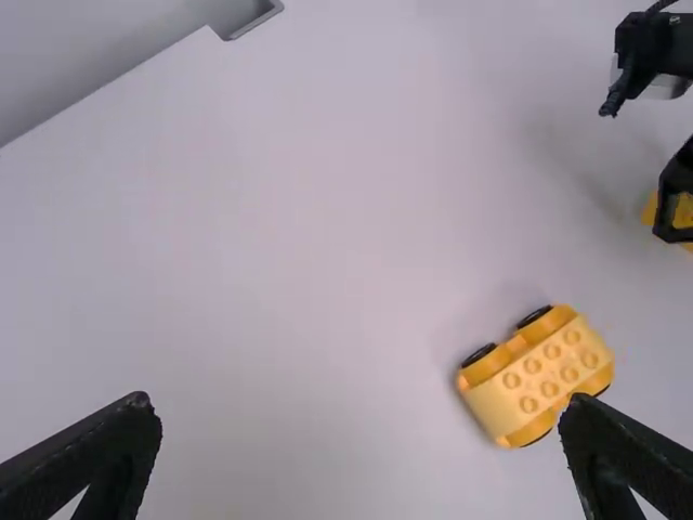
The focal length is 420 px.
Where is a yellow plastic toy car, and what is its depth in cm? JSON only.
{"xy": [515, 384], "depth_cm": 24.7}
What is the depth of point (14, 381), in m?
0.281
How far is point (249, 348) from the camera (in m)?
0.290
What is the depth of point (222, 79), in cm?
35.9
